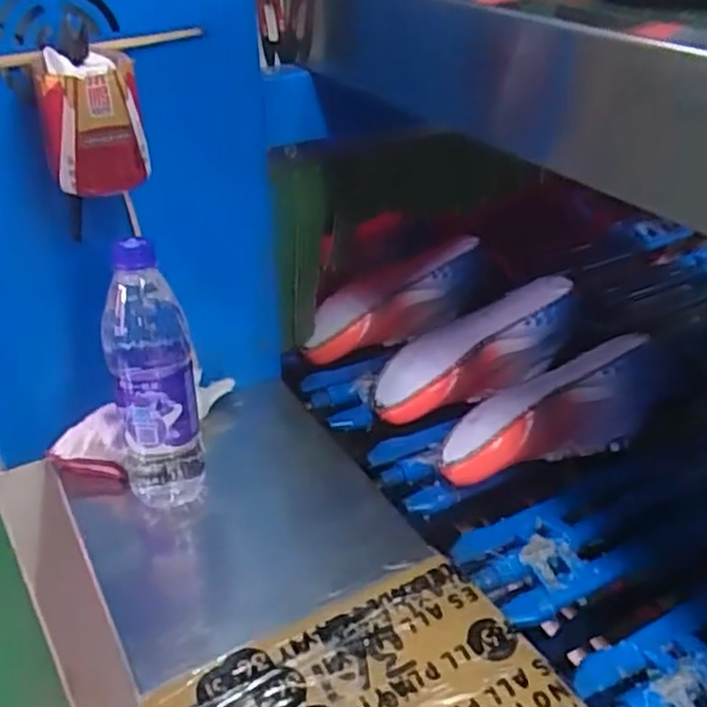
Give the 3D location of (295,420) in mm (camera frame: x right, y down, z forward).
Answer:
(-57, 66, 731)

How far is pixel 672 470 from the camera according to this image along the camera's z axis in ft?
2.275

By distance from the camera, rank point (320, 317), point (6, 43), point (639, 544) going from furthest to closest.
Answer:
point (320, 317), point (639, 544), point (6, 43)

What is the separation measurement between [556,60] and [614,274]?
1.547 feet

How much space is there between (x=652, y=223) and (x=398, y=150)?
2.025ft

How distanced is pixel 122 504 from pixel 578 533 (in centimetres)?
40.1

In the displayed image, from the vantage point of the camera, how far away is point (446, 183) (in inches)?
28.35

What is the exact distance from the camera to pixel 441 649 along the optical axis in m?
0.508

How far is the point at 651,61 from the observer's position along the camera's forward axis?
1.984ft

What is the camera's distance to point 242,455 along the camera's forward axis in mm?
713

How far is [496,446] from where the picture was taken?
0.654 meters

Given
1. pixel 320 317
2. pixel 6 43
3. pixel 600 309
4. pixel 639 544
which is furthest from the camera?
pixel 600 309

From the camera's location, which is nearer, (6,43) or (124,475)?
(6,43)

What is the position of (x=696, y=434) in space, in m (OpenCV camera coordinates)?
(0.331, 0.078, 0.720)

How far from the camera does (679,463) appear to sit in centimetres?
70.0

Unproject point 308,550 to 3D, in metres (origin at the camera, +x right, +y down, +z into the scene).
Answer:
(-0.040, 0.176, 0.667)

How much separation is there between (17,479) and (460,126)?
51.3 cm

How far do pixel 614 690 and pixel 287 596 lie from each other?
0.289m

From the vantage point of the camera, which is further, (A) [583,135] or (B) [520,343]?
(B) [520,343]

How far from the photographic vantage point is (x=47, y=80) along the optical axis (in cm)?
49.3

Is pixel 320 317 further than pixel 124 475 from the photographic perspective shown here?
Yes

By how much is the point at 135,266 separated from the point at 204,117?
0.188 meters

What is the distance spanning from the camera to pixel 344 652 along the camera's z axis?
0.506 meters
